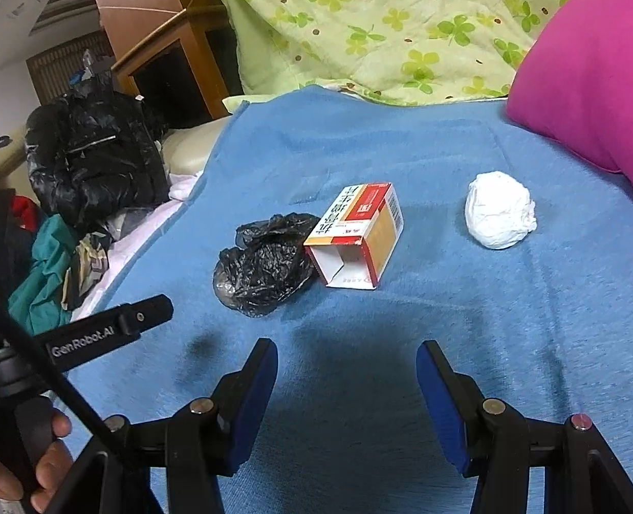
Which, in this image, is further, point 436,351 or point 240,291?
point 240,291

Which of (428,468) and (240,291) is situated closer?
(428,468)

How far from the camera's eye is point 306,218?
0.891ft

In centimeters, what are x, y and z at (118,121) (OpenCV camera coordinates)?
(-56.1, -37.4, 69.3)

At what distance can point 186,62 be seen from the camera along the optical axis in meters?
0.786

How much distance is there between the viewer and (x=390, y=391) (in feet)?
0.558

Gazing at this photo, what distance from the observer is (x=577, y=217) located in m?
0.201

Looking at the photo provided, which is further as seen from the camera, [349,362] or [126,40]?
[126,40]

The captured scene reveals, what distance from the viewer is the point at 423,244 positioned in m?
0.252

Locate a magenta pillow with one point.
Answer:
[631, 70]

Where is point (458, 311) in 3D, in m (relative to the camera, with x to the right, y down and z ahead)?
(0.093, 0.036, 0.192)

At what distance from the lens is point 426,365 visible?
0.104 m

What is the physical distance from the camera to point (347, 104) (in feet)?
1.858

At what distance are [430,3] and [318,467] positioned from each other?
0.966 metres

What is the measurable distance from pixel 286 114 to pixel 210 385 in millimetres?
510

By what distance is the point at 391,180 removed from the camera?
13.68 inches

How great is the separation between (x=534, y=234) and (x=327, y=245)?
0.538 ft

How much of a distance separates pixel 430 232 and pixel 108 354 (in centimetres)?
36.6
